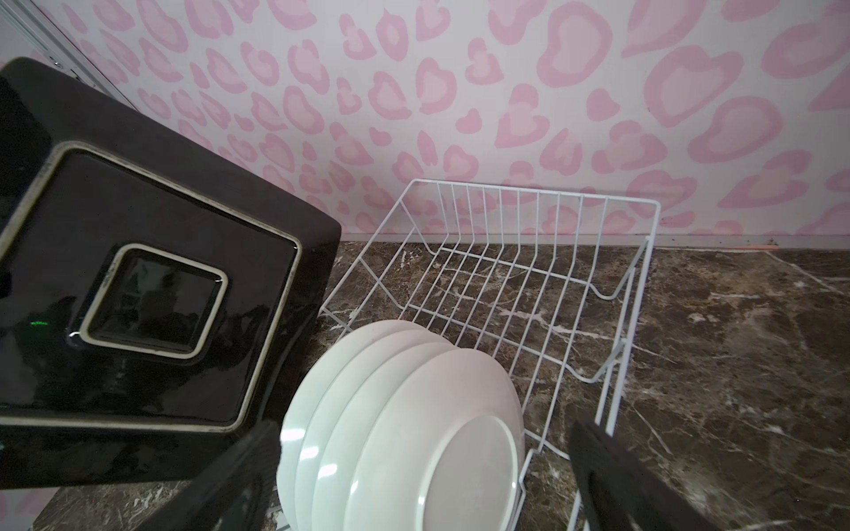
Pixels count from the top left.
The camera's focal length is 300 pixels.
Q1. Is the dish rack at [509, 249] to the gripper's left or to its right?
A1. right

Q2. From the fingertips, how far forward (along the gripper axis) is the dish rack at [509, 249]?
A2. approx. 39.1 centimetres

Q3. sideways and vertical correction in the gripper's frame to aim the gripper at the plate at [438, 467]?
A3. right: 1.0 centimetres; down: 10.8 centimetres

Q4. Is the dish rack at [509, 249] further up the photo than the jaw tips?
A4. yes

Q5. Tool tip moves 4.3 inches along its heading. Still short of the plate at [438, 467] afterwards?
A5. no

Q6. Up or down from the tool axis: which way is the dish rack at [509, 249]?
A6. down

